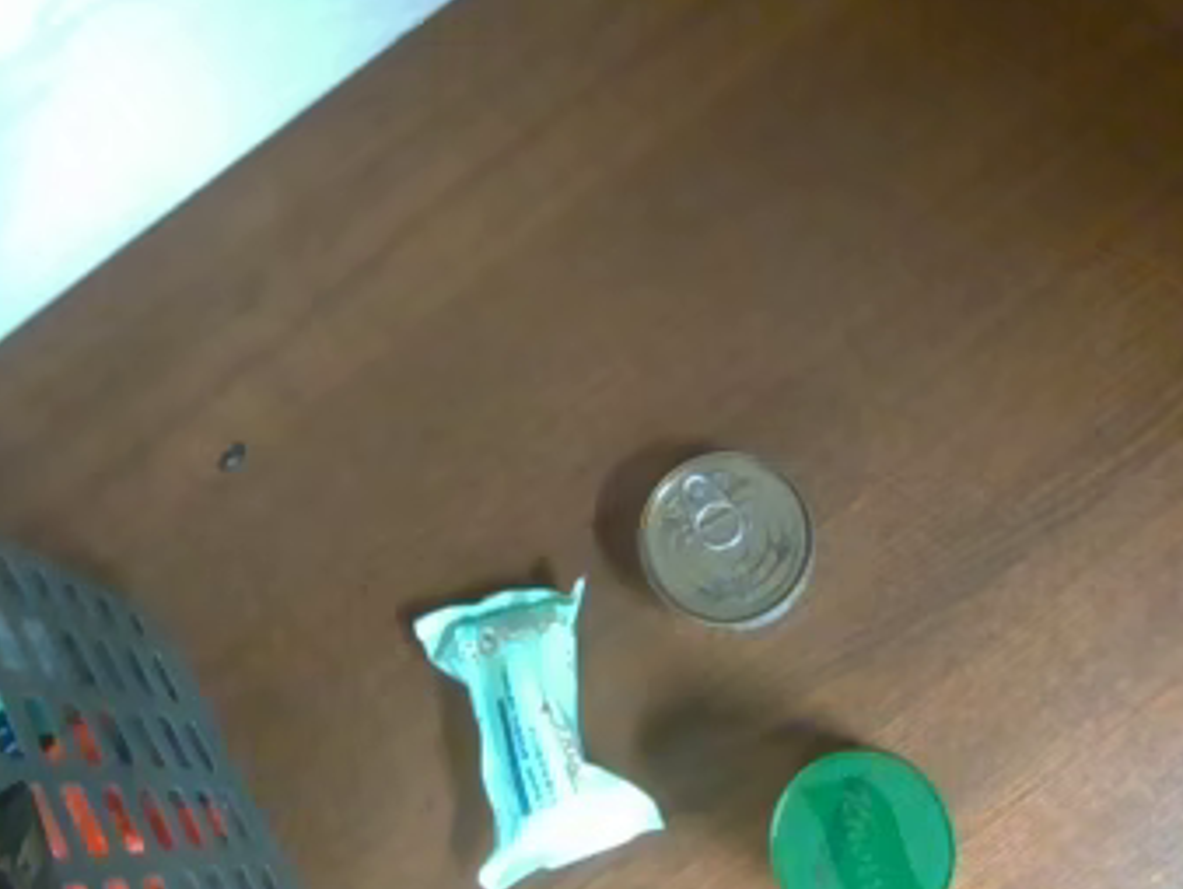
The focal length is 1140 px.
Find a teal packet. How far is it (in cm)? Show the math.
Location: (572, 810)
Edge pixels: (487, 600), (573, 859)
Span in pixels = sqrt((573 - 487)**2 + (859 - 600)**2) = 273 px
Actual span ~ 11.5 cm
Depth = focal length * actual span / span in pixels = 1140 * 11.5 / 273 = 48.0 cm
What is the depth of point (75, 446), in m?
0.60
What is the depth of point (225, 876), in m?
0.43
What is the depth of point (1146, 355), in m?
0.51
